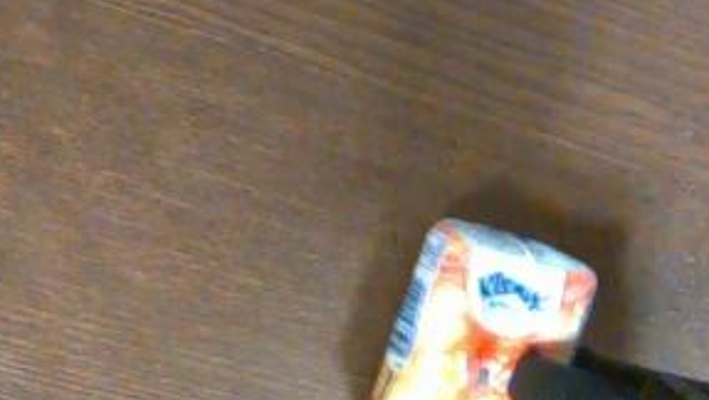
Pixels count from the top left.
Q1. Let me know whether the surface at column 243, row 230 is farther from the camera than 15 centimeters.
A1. yes

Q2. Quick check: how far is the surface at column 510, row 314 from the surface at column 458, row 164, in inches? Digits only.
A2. 2.1

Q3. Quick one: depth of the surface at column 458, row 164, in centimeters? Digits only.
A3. 27.9

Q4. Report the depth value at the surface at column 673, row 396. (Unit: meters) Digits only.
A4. 0.097

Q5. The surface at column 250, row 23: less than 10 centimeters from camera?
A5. no

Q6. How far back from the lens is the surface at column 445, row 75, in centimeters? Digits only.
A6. 27.6

